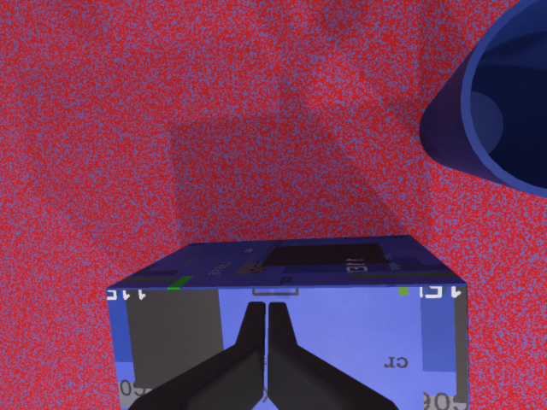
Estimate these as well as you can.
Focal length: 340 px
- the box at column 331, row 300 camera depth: 5.4 in
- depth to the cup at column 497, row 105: 7.9 in
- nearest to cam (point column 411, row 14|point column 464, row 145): point column 464, row 145
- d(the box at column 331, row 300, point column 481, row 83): 6.0 in
